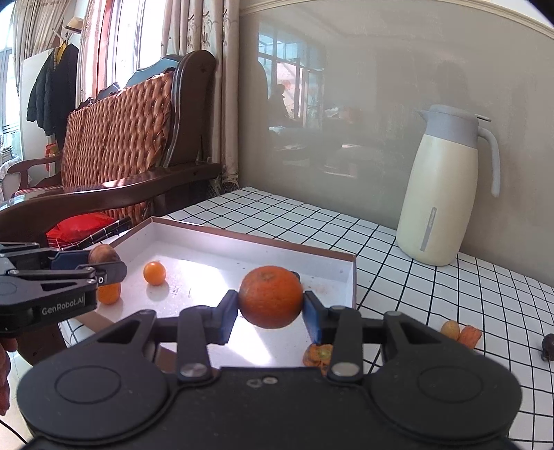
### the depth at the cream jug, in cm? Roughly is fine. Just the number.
33

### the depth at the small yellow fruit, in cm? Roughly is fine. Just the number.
23

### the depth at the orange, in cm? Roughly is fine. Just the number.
13

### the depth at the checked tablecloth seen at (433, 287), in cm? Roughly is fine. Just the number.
34

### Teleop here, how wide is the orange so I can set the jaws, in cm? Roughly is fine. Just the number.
3

